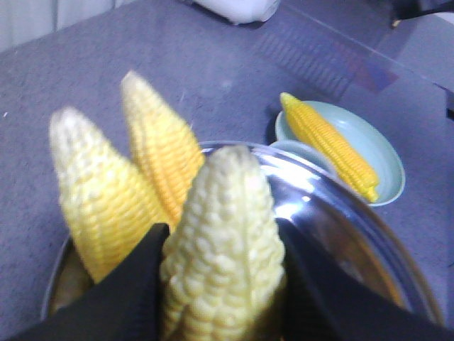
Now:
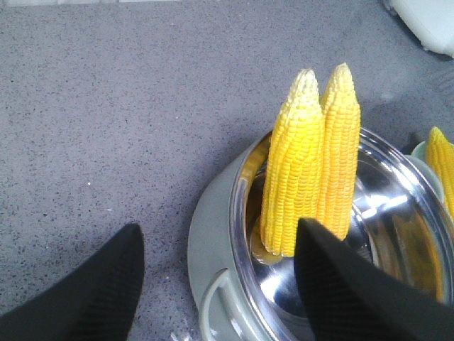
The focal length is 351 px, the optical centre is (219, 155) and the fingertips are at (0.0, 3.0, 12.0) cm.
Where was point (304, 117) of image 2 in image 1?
[99, 191]
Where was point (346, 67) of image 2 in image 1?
[134, 78]
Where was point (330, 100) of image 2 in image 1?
[138, 135]
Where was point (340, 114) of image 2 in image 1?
[162, 148]
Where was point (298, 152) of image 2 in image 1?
[122, 248]
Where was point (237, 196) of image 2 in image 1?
out of view
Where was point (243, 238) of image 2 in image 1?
out of view
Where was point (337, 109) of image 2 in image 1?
[154, 143]
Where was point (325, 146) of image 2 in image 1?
[167, 203]
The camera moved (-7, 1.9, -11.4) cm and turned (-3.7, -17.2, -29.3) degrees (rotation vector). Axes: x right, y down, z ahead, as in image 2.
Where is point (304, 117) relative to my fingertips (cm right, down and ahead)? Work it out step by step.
Match in image 1: (99, 191)
Lens distortion: small
Without the rotation = (99, 191) rotated by (3.7, 17.2, 29.3) degrees = (208, 134)
Disparity in x = 208 - 304 = -96 px
Pixels from centre = 208 - 219 = -11 px
Depth = (focal length * move right - pixels from centre * move ahead) / disparity = (351 * (-7) - (-11) * (-11.4)) / (-96) = (-2457 - 125.4) / (-96) = -2582.4 / (-96) = 26.9 cm
Right of the camera = (x - centre x) * depth / focal length = (304 - 219) * 26.9 / 351 = 6.5 cm
Down from the camera = (y - centre y) * depth / focal length = (117 - 155) * 26.9 / 351 = -2.9 cm
Offset = (right, down, depth) - fingertips = (6.5, -2.9, 26.9) - (0.0, 3.0, 12.0) = (6.5, -5.9, 14.9) cm
Is that point where the fingertips would close? no
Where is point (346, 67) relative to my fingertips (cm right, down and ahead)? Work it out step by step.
Match in image 1: (134, 78)
Lens distortion: small
Without the rotation = (134, 78) rotated by (3.7, 17.2, 29.3) degrees = (290, 50)
Disparity in x = 290 - 346 = -56 px
Pixels from centre = 290 - 219 = 71 px
Depth = (focal length * move right - pixels from centre * move ahead) / disparity = (351 * (-7) - 71 * (-11.4)) / (-56) = (-2457 - (-809.4)) / (-56) = -1647.6 / (-56) = 29.4 cm
Right of the camera = (x - centre x) * depth / focal length = (346 - 219) * 29.4 / 351 = 10.6 cm
Down from the camera = (y - centre y) * depth / focal length = (67 - 155) * 29.4 / 351 = -7.4 cm
Offset = (right, down, depth) - fingertips = (10.6, -7.4, 29.4) - (0.0, 3.0, 12.0) = (10.6, -10.4, 17.4) cm
Is that point where the fingertips would close? no
